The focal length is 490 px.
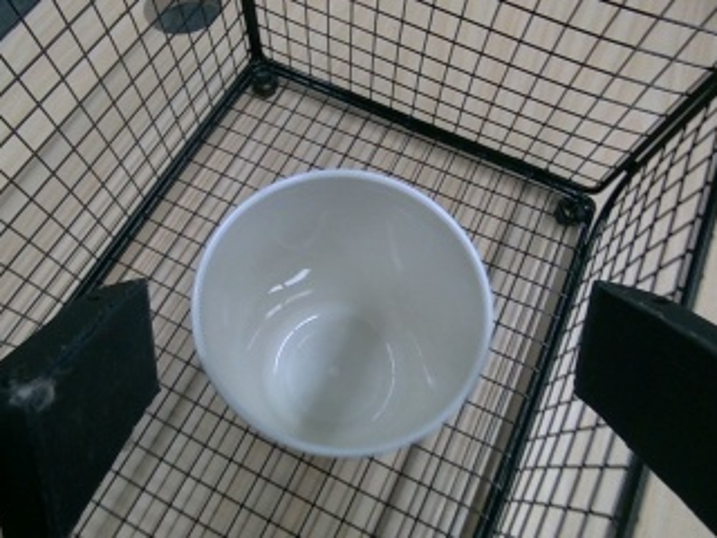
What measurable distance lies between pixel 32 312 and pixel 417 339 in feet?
0.598

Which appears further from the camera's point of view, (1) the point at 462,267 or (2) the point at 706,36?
(2) the point at 706,36

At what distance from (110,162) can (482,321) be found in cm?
22.5

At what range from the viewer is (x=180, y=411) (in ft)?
0.679

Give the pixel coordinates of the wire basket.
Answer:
[16, 202]

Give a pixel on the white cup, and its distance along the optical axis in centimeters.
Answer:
(343, 310), 21.0 centimeters

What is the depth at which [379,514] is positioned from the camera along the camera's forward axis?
0.651ft

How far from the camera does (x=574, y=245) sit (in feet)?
0.822

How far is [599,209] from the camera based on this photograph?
261 millimetres

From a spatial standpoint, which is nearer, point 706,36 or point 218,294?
point 218,294

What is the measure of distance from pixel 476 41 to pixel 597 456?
23.9cm

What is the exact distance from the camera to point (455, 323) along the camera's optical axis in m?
0.136

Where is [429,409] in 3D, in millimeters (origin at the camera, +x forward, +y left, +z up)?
(122, -17, -35)

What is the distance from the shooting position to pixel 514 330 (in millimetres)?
231

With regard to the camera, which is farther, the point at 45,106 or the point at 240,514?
the point at 45,106

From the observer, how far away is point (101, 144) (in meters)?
0.258

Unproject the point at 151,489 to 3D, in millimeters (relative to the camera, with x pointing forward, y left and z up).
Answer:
(195, 86, -92)

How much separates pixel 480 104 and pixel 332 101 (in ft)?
0.278

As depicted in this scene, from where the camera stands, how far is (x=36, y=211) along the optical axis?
24.0cm
